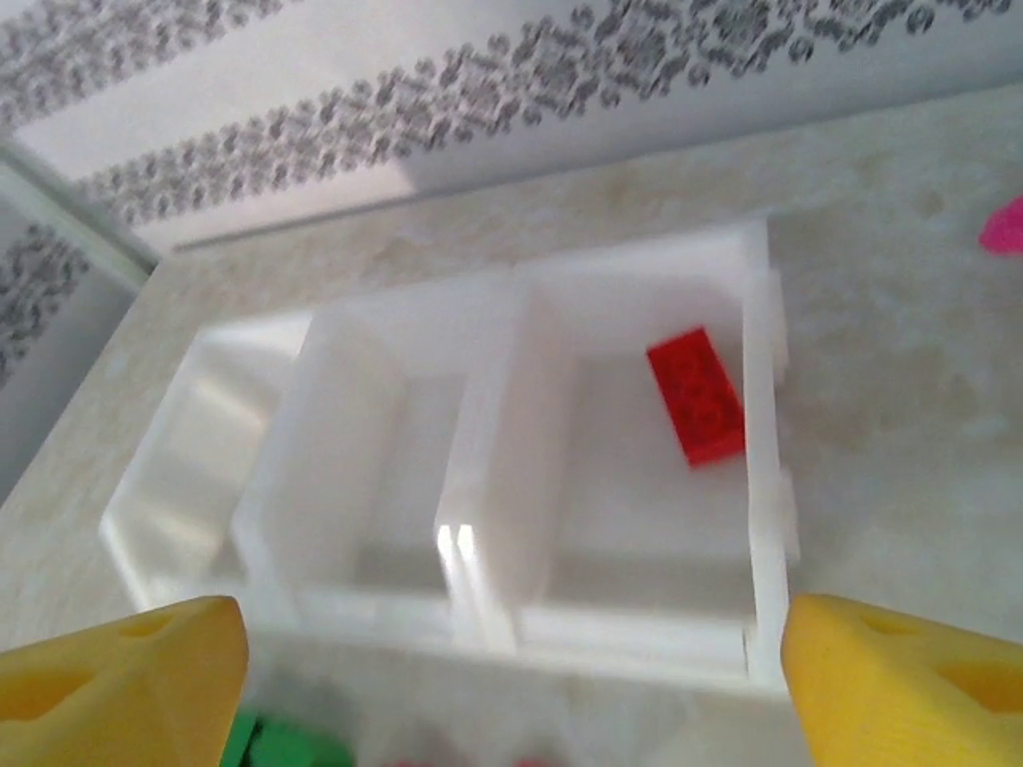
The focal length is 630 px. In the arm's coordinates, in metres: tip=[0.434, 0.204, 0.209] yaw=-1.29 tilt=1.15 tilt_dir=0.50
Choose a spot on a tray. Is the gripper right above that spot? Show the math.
Tray: pixel (768, 416)
Where the gripper would land: (743, 765)
Offset right in the picture ≈ 0.044 m
Offset up in the picture ≈ 0.097 m
Picture right, in the arm's axes = (cos(yaw), sin(yaw)) = (cos(-1.29), sin(-1.29)) = (0.277, -0.961)
Picture up, in the arm's axes = (-sin(yaw), cos(yaw)) = (0.961, 0.277)
Move = offset right * picture right + offset up * picture up = 0.044 * (0.277, -0.961) + 0.097 * (0.961, 0.277) = (0.105, -0.015) m
New position = tip + move = (0.434, 0.204) + (0.105, -0.015) = (0.539, 0.189) m
Length of the move = sqrt(0.105^2 + (-0.015)^2) = 0.106 m
Lined up (within 0.02 m)? 0.106 >= 0.02, so no
